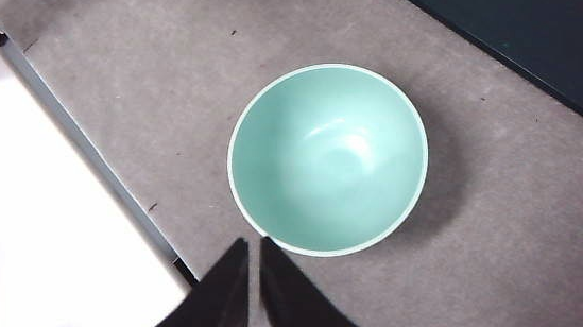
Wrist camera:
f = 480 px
width of the teal bowl in scene: 4.6in
depth to the teal bowl: 13.3in
